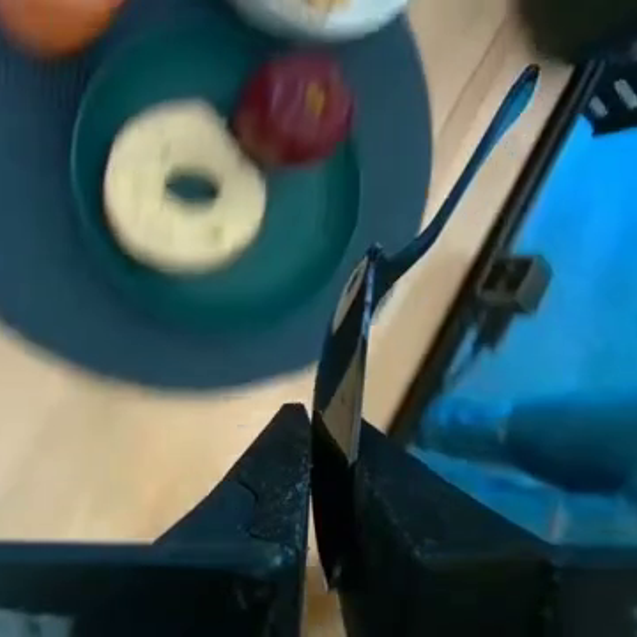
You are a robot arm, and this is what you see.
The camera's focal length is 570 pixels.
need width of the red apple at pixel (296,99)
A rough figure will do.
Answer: About 7 cm.
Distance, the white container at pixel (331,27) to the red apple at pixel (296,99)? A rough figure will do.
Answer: I get 7 cm.
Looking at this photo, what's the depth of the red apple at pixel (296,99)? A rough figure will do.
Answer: The red apple at pixel (296,99) sits about 32 cm away.
